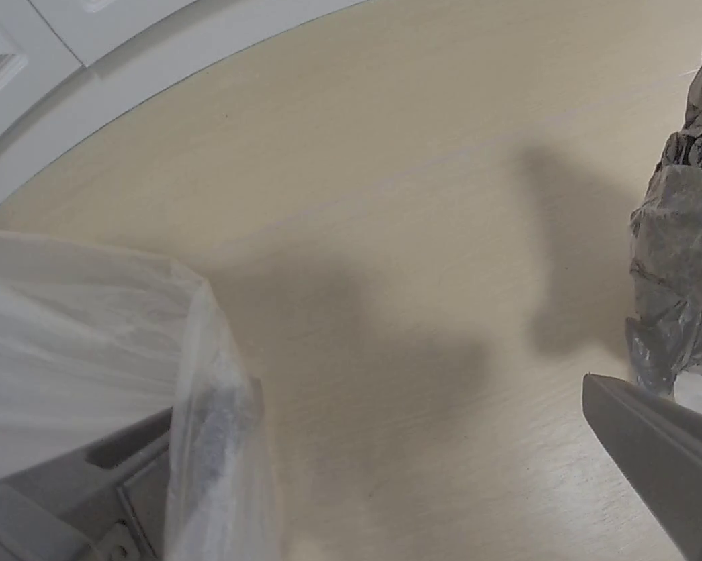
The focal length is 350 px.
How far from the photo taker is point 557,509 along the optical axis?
0.472 ft

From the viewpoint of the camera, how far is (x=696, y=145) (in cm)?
7.3

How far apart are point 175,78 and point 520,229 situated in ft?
1.395

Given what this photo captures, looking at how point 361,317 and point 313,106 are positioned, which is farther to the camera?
point 313,106

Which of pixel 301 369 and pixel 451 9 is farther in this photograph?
pixel 451 9

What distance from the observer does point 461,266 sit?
19.8cm

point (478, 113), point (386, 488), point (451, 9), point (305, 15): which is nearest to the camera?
point (386, 488)

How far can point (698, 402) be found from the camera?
0.415 feet

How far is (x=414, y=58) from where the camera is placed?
26.6 cm

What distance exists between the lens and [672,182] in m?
0.085

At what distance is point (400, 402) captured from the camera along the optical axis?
7.37 inches

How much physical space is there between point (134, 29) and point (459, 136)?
0.362 meters

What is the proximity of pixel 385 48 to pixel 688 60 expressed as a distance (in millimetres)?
293

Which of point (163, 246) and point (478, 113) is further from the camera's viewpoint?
point (163, 246)

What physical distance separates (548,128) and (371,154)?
0.434 ft

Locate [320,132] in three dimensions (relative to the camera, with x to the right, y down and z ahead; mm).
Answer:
(-27, -118, 267)

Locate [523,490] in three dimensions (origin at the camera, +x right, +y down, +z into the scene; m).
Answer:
(0.081, 0.110, 0.153)

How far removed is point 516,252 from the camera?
18.9 cm

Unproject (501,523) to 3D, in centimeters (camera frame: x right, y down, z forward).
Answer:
(6.9, 12.6, 15.1)

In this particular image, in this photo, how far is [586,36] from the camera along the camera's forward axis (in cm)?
21.9

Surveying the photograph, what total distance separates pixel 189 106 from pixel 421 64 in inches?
10.17

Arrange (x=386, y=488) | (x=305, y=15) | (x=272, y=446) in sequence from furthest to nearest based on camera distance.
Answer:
(x=305, y=15) → (x=272, y=446) → (x=386, y=488)

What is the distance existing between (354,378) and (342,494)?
64 millimetres
